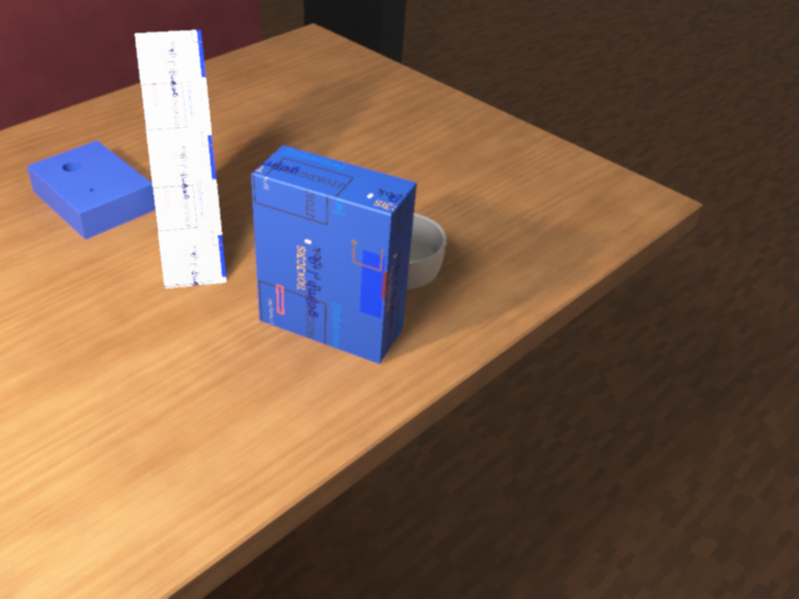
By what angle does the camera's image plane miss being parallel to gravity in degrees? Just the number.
40
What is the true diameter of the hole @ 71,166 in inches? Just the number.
0.7
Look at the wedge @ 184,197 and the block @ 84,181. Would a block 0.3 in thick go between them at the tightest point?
Yep
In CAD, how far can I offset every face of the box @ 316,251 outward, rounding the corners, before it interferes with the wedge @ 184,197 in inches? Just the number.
1.9
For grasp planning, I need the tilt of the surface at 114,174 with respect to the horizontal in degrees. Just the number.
0
